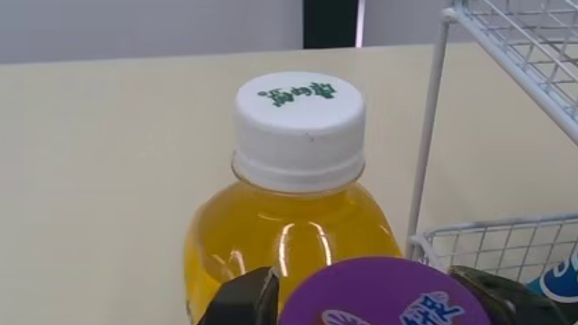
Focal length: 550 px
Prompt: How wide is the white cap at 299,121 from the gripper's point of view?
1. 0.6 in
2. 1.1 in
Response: 2.

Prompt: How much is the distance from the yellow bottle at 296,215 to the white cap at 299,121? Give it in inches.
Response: 0.9 in

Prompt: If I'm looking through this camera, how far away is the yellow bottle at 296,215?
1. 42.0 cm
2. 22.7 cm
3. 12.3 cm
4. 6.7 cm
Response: 3.

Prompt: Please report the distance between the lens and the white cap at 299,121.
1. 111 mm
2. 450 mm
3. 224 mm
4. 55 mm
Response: 1.

